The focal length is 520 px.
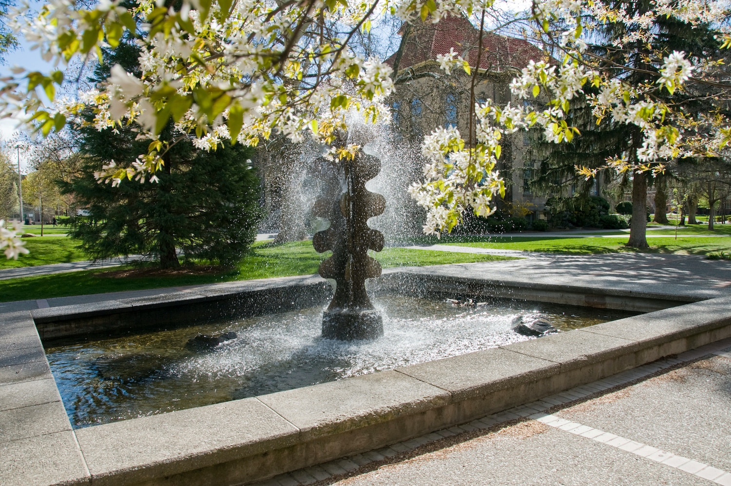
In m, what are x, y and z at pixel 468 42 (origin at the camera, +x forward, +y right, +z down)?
(16.84, 3.34, -6.48)

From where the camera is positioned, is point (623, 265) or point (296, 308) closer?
point (296, 308)

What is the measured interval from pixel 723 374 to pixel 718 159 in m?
14.5

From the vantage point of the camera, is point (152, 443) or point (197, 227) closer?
point (152, 443)

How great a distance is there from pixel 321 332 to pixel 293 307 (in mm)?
1998

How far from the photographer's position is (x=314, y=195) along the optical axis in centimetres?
1389

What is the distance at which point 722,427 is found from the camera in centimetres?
366

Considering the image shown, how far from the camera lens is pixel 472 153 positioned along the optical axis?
381 centimetres

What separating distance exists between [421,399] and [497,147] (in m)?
1.82

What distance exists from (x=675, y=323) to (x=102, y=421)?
577cm

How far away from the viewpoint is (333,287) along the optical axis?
32.7 feet

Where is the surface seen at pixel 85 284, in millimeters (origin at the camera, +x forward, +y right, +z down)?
(11961, -6451, 958)

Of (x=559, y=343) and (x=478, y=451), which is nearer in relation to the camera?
(x=478, y=451)

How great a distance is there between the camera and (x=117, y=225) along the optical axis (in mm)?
13398

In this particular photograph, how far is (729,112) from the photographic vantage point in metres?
17.0

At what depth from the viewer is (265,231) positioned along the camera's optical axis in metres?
40.0

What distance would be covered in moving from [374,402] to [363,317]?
11.6 feet

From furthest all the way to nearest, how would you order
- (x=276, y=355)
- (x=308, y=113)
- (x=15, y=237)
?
(x=276, y=355) → (x=308, y=113) → (x=15, y=237)

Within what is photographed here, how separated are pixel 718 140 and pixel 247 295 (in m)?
8.17

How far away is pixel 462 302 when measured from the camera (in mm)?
9500

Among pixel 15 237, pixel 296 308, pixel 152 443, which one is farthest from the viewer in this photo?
pixel 296 308

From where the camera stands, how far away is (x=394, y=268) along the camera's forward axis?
40.2 ft

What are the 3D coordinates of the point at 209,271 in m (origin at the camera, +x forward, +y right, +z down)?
(14.38, -4.31, 0.78)
